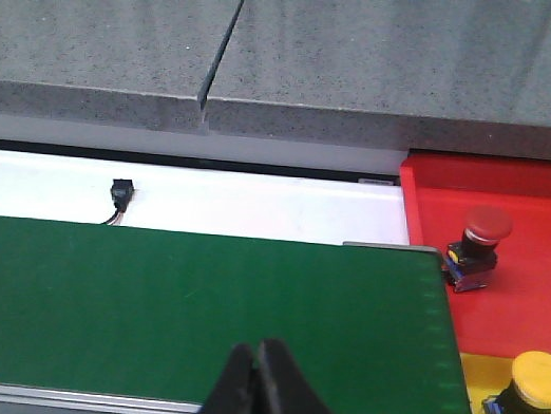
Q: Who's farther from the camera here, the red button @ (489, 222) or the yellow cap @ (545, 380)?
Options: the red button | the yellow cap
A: the red button
